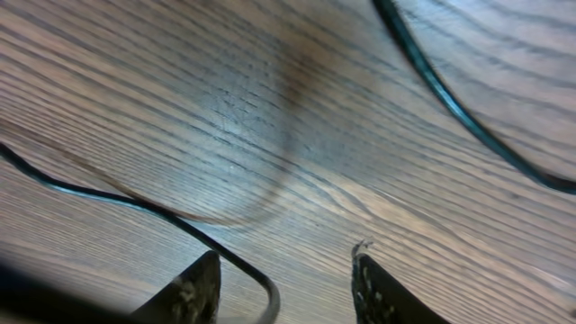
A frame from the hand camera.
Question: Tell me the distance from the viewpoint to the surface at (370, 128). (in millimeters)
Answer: It's 119 millimeters away.

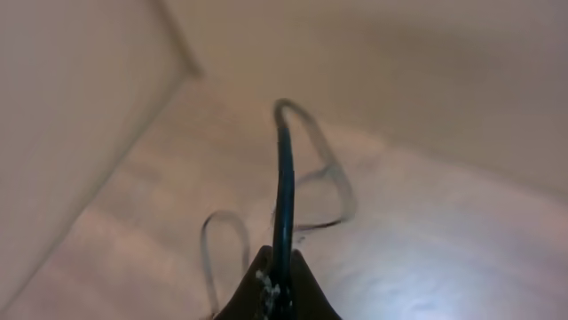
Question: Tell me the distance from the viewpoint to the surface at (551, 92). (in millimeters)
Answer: It's 338 millimeters away.

